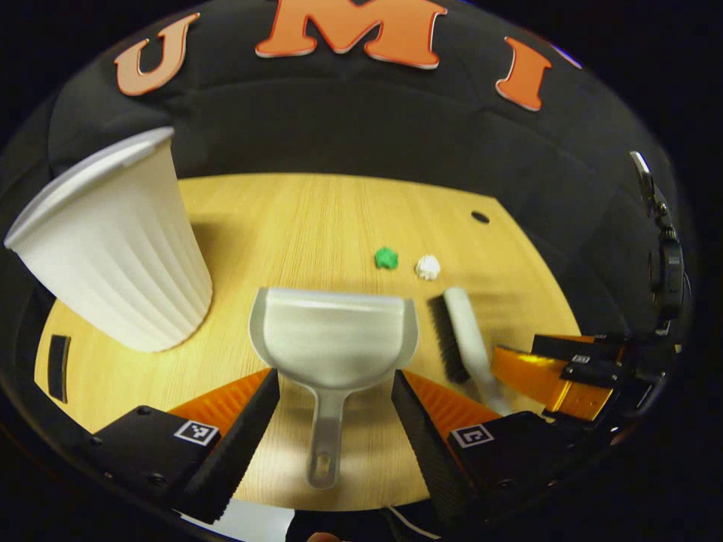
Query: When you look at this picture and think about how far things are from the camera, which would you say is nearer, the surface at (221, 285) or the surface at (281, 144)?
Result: Should be the surface at (221, 285).
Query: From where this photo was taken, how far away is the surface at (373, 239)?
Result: I'd say 0.331 meters.
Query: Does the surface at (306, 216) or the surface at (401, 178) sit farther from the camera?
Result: I'd go with the surface at (401, 178).
